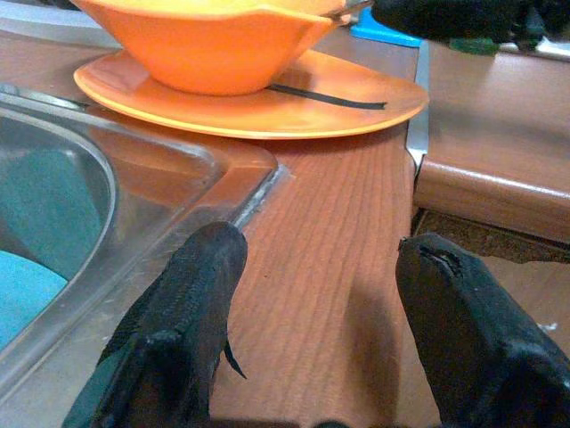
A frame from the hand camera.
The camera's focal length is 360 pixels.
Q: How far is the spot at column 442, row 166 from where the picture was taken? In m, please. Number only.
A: 0.219
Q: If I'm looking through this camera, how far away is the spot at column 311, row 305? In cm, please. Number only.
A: 11.9
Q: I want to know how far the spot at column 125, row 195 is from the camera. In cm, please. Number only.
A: 14.9
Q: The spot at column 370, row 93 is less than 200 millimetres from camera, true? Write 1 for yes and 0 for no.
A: 0
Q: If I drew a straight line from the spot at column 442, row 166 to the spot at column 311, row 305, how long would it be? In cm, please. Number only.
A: 14.7
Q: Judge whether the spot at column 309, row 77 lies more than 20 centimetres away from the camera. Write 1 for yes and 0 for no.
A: 1
